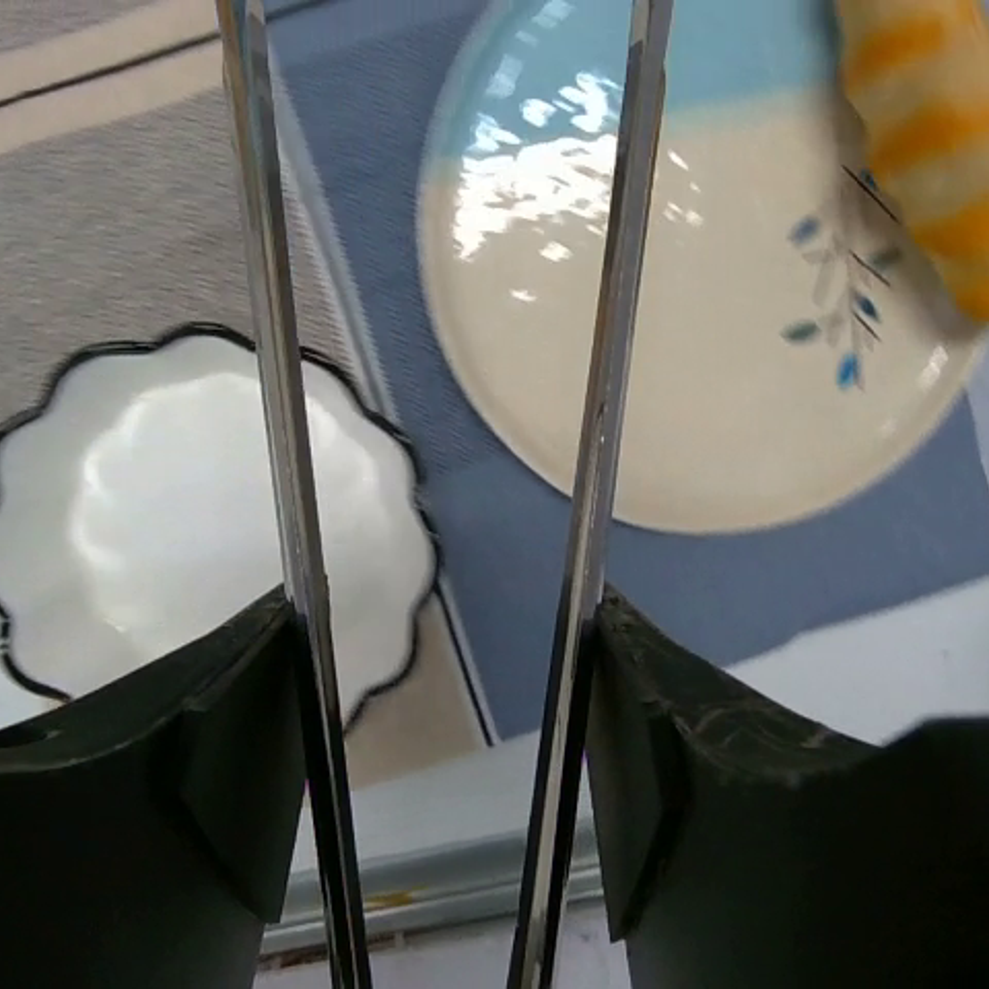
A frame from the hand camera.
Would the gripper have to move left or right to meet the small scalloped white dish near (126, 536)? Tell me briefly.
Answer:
Easy: left.
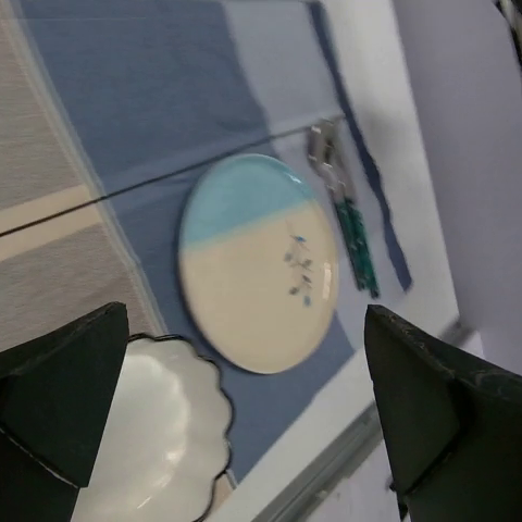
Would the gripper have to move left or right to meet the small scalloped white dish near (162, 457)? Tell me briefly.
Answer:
Easy: left.
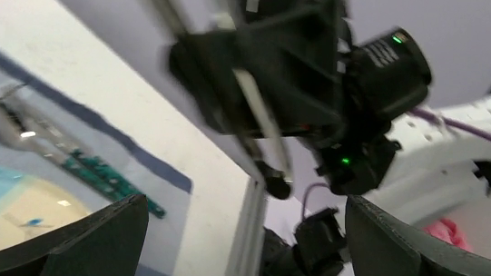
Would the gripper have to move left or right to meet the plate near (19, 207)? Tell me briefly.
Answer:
Easy: left.
